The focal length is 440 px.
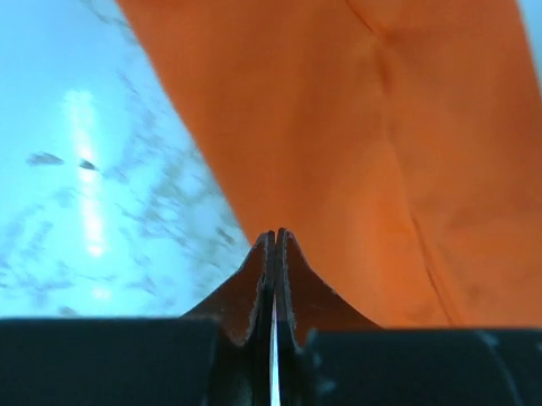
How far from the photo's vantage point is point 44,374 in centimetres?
3.2

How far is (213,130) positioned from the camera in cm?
24.4

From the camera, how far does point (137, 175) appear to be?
9.62 inches

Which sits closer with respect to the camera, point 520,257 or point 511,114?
point 511,114

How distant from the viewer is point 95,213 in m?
0.246

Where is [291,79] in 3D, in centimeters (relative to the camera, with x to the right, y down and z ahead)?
(1.1, -6.8, 23.9)

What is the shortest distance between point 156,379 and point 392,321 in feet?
1.002

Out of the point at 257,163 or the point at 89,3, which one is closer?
the point at 89,3

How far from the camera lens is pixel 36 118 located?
22.4 cm

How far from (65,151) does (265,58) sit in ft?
0.383

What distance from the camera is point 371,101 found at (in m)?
0.252

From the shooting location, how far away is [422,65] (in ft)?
0.824

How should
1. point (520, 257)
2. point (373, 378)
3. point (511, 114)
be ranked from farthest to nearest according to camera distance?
point (520, 257) → point (511, 114) → point (373, 378)

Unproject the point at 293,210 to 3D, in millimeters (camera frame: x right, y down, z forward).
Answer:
(14, 4, 268)

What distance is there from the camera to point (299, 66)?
0.237 metres

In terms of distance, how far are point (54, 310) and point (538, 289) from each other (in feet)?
1.116

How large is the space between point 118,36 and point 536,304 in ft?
1.145

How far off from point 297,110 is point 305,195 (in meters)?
0.052

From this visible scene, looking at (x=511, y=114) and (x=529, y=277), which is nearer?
(x=511, y=114)

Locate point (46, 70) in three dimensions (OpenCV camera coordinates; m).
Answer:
(-0.112, -0.066, 0.218)

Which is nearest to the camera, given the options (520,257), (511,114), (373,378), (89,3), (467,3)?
(373,378)

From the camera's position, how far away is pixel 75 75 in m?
0.221

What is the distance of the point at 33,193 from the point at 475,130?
264mm
